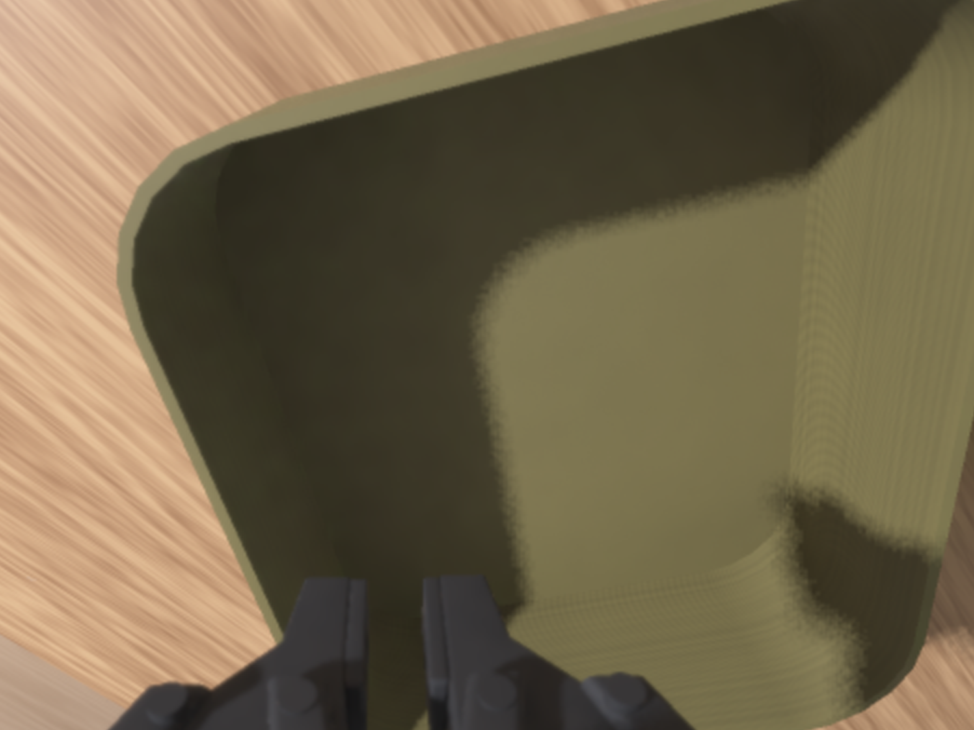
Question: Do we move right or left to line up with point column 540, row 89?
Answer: Right.

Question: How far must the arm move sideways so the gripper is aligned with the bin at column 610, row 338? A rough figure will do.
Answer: 7 cm right.

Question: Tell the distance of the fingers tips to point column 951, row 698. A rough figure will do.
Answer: Approximately 33 cm.

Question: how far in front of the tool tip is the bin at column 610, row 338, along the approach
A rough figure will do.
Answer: Approximately 11 cm.

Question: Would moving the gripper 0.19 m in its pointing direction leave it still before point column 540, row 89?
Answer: No.

